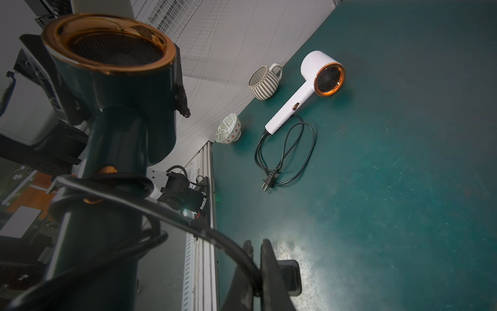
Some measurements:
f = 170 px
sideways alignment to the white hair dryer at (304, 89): 131 mm to the right
